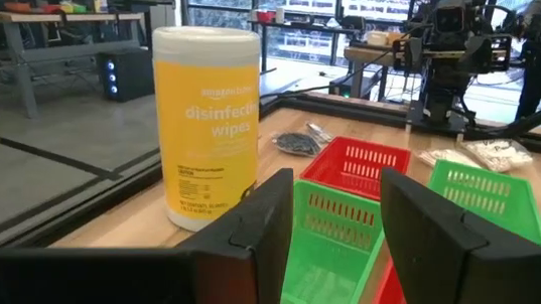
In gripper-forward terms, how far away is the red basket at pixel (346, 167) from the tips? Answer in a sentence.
In the gripper's forward direction, the gap from the tips to the red basket at pixel (346, 167) measures 0.359 meters.
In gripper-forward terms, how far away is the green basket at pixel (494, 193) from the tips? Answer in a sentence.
In the gripper's forward direction, the gap from the tips to the green basket at pixel (494, 193) measures 0.275 meters.
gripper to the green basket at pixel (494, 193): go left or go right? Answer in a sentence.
Relative to my fingers, the green basket at pixel (494, 193) is on my right.
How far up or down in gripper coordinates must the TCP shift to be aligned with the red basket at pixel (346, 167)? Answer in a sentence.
The gripper's vertical error to the red basket at pixel (346, 167), expressed in its own frame, is 0.179 meters down.
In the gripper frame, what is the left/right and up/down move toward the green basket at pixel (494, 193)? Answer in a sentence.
Aligning the claw with the green basket at pixel (494, 193) in the gripper frame takes 0.230 meters right and 0.175 meters down.
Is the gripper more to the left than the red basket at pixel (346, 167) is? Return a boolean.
true
